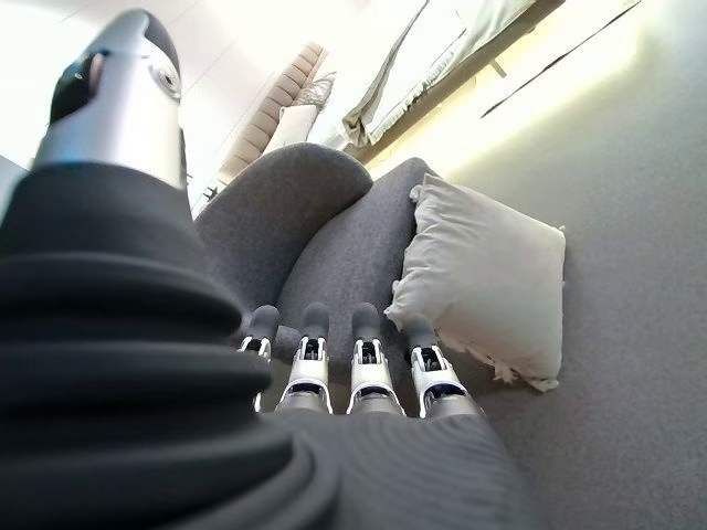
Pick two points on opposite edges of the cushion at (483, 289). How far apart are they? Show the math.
Physical size ≈ 33.6 cm
Opposite edges: (462, 348), (513, 209)
Size in pixels = sqrt((513 - 462)^2 + (348 - 209)^2) = 148 px
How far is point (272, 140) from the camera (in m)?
2.839
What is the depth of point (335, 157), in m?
1.058
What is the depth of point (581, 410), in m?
0.643
